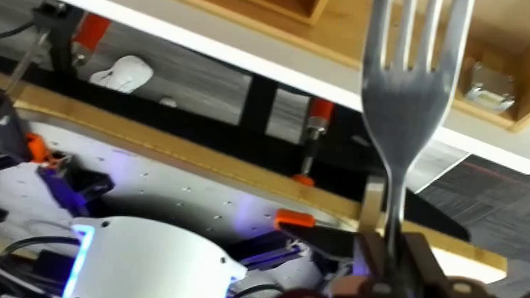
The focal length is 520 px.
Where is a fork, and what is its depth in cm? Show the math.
Location: (407, 92)
Opposite edges: (362, 96), (447, 112)
Size in pixels = sqrt((447 - 362)^2 + (112 - 96)^2) = 86 px
Actual size ≈ 2.6 cm
Distance = focal length * actual size / size in pixels = 520 * 2.6 / 86 = 15.7 cm
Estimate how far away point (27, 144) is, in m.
0.444
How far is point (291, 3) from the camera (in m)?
0.428
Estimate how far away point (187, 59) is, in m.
1.655
